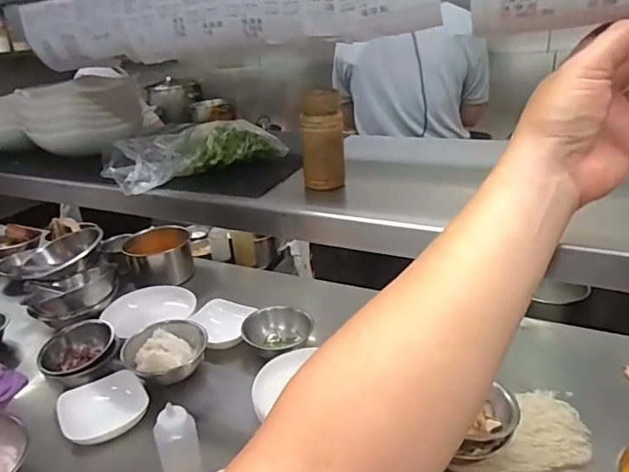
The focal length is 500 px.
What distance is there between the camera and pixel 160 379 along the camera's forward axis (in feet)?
3.110

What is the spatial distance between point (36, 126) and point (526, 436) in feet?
3.037

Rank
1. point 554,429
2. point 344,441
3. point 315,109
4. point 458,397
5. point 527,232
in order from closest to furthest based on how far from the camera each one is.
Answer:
point 344,441 < point 458,397 < point 527,232 < point 315,109 < point 554,429

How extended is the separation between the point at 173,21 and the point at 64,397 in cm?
75.9

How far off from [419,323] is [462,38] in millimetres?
1311

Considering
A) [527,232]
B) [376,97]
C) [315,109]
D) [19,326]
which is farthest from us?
[376,97]

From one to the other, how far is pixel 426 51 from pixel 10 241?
144.0 cm

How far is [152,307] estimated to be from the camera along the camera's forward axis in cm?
116.9

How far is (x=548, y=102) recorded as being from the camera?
1.043 feet

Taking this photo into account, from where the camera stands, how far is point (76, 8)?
49.9 centimetres

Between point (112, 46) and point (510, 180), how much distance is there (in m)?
0.410

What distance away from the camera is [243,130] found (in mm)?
616

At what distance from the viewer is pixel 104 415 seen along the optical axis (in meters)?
0.850

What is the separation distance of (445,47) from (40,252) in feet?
4.236

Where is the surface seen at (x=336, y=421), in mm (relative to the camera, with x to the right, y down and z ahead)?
(10, 91, 245)

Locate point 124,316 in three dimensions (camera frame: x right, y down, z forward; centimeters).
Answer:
(-45.2, 19.1, 115.4)

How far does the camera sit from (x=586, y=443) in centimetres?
79.3

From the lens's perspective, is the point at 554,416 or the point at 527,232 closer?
the point at 527,232

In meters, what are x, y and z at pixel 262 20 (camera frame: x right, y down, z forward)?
(-0.045, -0.183, 0.419)

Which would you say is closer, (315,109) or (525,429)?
(315,109)

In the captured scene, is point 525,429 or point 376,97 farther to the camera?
point 376,97

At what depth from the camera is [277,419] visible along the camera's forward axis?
261 mm

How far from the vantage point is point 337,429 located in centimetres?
24.4
